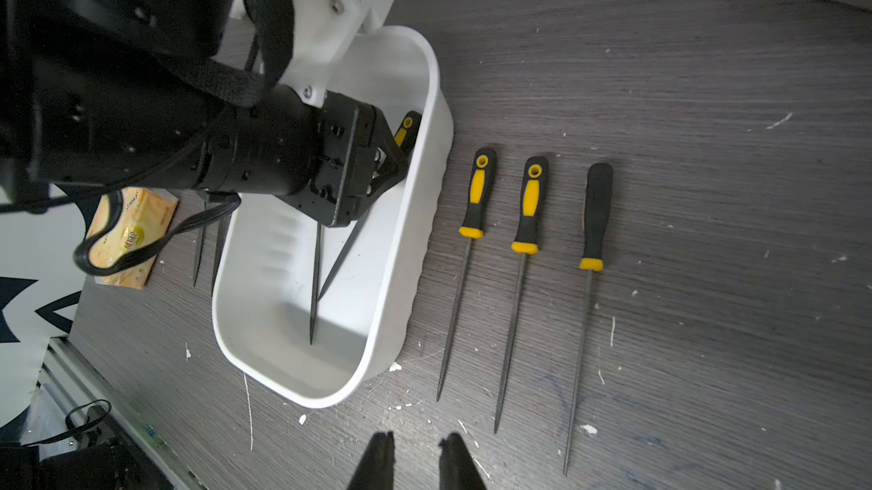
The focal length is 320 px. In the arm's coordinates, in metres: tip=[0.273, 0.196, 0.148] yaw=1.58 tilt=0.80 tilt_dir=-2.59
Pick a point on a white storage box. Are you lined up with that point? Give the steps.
White storage box: pixel (389, 70)
Spot straight below the gripper: (519, 385)
Offset right in the picture ≈ -0.078 m
Offset up in the picture ≈ 0.217 m
Picture right, in the arm's axes = (cos(yaw), sin(yaw)) = (cos(1.58), sin(1.58)) = (-0.009, 1.000)
Picture up, in the arm's axes = (-sin(yaw), cos(yaw)) = (-1.000, -0.009)
Move = offset right × picture right + offset up × picture up = -0.078 × (-0.009, 1.000) + 0.217 × (-1.000, -0.009) = (-0.216, -0.080) m
New position = tip + move = (0.273, 0.196) + (-0.216, -0.080) = (0.057, 0.116) m
Distance to move = √((-0.216)² + (-0.080)²) = 0.230 m
Lined up (within 0.02 m)? 0.230 ≥ 0.02, so no
